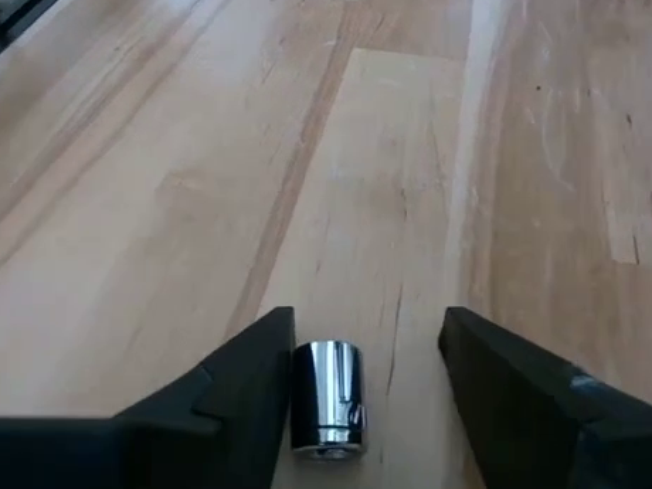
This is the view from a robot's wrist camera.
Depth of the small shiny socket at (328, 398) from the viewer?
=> 2.8 in
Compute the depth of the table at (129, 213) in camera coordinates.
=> 3.7 in
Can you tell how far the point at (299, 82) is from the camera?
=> 4.5 in
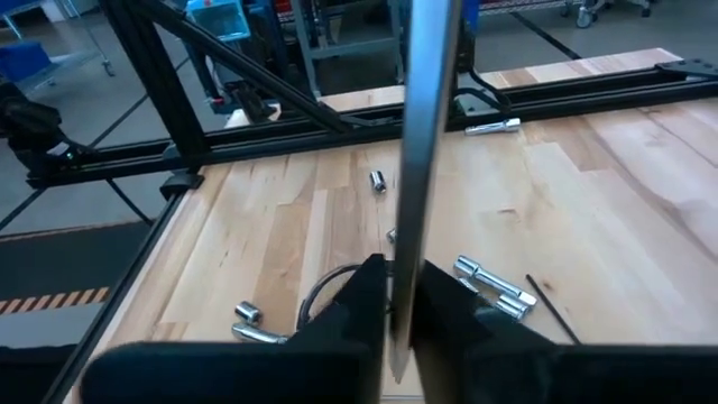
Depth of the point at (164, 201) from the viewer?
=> 20.4 in
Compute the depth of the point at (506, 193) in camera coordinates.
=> 15.6 in
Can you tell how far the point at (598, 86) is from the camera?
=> 20.3 in
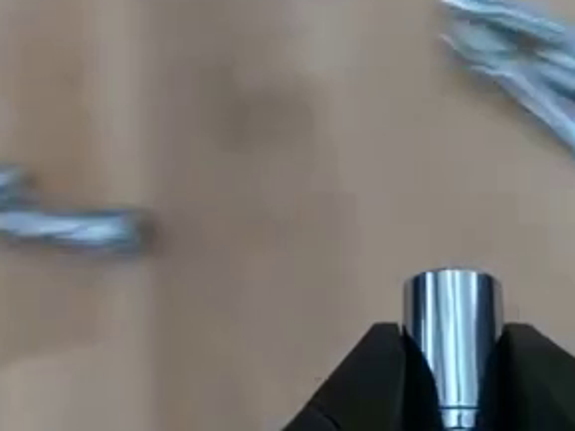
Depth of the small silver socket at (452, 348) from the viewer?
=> 3.6 in
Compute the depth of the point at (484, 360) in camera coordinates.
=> 3.6 in
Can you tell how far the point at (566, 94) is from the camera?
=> 8.6 in
